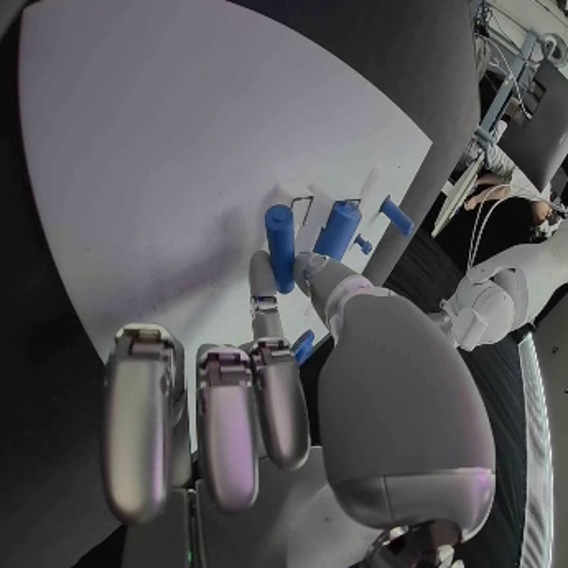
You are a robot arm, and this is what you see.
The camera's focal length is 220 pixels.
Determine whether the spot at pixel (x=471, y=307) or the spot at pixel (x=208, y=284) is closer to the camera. the spot at pixel (x=208, y=284)
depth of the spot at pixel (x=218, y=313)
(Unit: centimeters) 15.2 cm
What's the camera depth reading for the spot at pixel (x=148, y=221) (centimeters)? 8.2 cm
